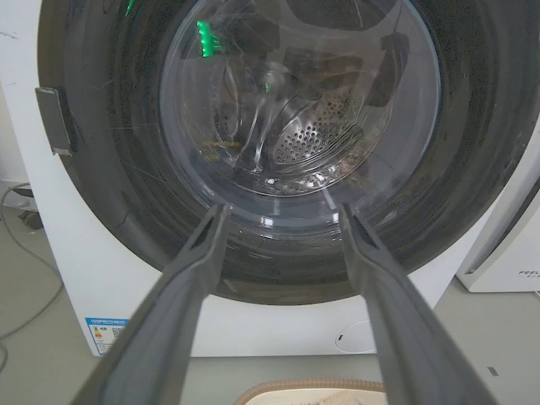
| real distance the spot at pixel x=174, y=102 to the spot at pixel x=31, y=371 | 572 millimetres |
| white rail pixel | no white rail in this image |
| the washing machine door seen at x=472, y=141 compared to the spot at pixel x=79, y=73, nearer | the spot at pixel x=79, y=73 |
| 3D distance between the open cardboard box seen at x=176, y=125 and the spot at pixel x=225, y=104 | open cardboard box not found |
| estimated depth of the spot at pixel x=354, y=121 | 350 millimetres |
